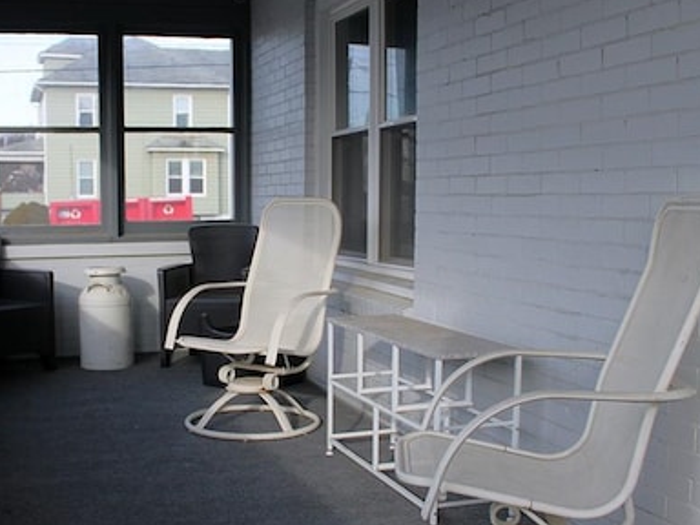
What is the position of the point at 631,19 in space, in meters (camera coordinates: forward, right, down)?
(3.01, 0.83, -0.72)

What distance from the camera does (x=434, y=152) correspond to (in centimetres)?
430

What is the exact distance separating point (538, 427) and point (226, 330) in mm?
2676

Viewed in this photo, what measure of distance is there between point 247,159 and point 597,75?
4.41 meters

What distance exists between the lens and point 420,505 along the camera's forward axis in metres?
3.58

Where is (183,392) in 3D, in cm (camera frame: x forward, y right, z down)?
(569, -97, 76)

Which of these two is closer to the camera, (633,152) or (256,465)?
(633,152)

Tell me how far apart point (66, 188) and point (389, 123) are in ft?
9.93

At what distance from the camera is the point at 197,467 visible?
13.5ft

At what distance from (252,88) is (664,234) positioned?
492 centimetres

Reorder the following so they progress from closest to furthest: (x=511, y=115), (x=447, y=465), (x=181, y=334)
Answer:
(x=447, y=465), (x=511, y=115), (x=181, y=334)

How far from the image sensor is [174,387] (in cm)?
586

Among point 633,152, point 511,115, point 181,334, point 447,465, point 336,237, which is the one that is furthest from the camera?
point 181,334

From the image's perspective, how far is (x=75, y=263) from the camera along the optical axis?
6920 millimetres

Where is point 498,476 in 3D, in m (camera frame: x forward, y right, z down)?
(2.55, 0.38, 0.55)

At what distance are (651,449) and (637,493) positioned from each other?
0.51 feet

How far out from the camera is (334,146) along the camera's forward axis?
5877 mm

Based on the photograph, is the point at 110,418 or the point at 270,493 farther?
the point at 110,418

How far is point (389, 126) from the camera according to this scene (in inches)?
199

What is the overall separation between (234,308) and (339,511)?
2489 mm

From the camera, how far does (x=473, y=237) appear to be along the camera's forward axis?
3994 mm

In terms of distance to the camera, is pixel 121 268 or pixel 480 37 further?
pixel 121 268

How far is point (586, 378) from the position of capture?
3245mm
